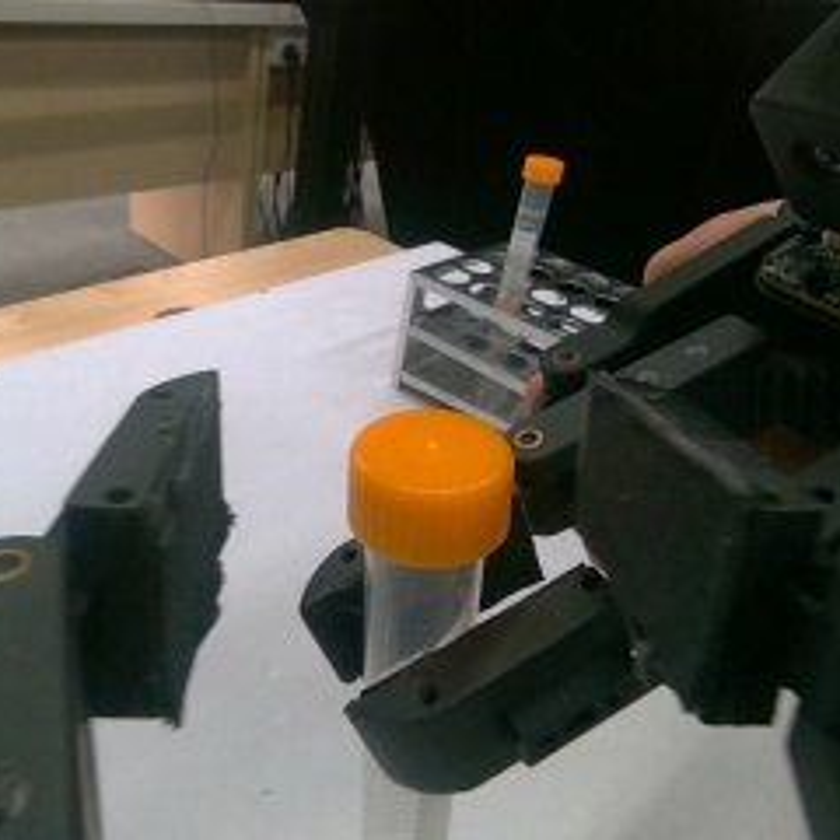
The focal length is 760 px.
I need the width of the orange cap at <432, 460>. Measure in cm. -> Approximately 1.9 cm
The orange cap at <432, 460> — depth, in cm? -> Approximately 9.5 cm
